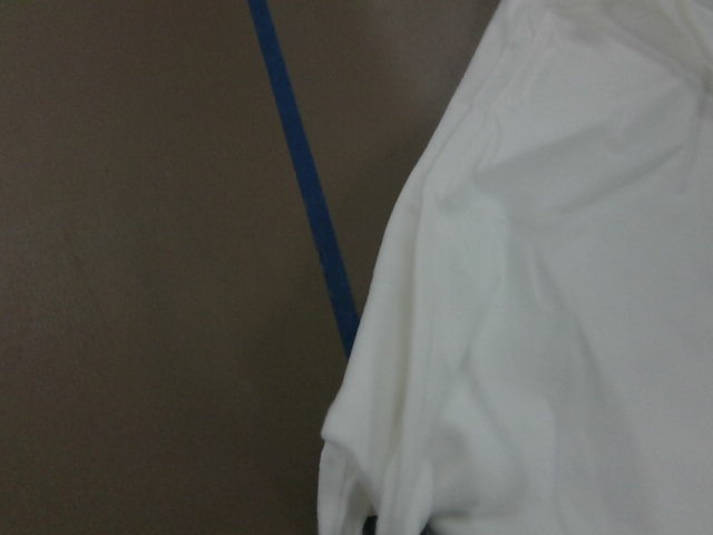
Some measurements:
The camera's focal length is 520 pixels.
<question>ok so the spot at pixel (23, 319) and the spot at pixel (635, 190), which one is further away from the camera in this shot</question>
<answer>The spot at pixel (23, 319) is the farther one.</answer>
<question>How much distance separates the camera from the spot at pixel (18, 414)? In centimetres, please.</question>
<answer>About 24.9 cm.</answer>
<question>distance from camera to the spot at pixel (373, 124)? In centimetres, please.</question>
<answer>Somewhere near 25.7 cm.</answer>
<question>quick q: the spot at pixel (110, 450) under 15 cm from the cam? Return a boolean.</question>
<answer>False</answer>
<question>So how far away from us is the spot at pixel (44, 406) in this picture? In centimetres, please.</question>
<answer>Somewhere near 24.7 cm.</answer>
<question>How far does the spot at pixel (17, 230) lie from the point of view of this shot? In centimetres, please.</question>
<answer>Close to 28.2 cm.</answer>
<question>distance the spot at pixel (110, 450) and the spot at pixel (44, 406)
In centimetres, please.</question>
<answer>About 4.3 cm, straight-line.</answer>
